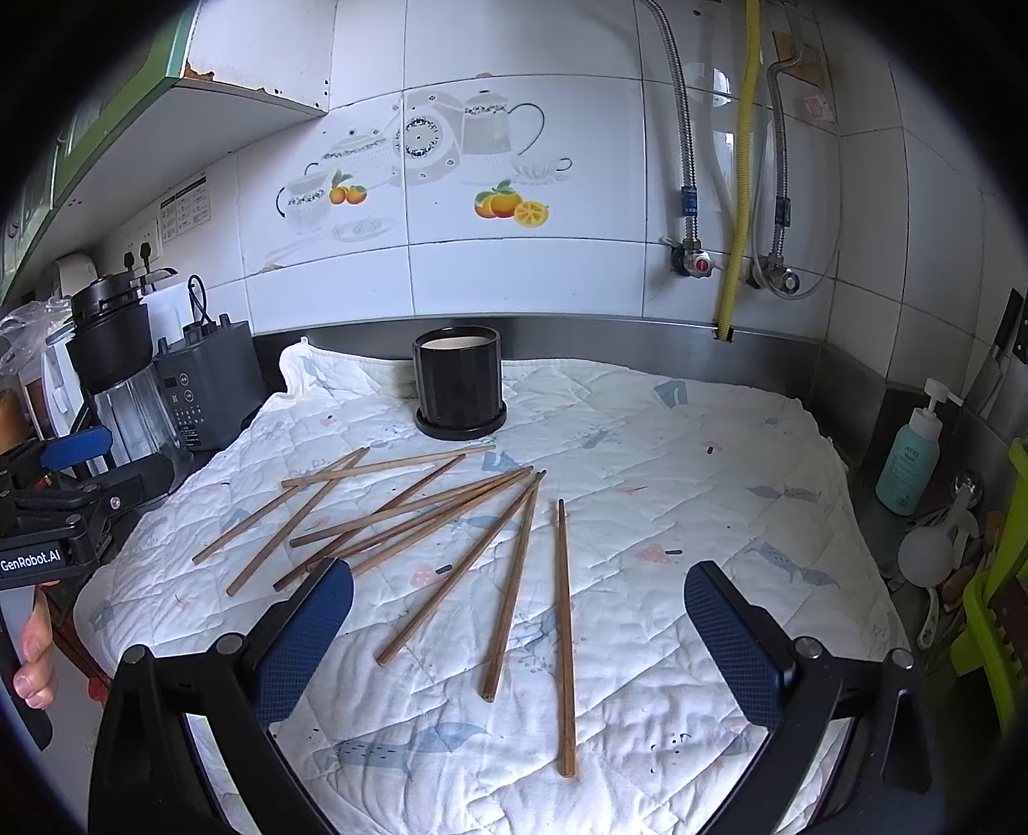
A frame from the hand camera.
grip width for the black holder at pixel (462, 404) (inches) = 3.8
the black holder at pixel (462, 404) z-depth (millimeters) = 438
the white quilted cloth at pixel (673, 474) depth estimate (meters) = 0.385
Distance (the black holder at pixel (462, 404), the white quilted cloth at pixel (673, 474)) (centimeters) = 24.2
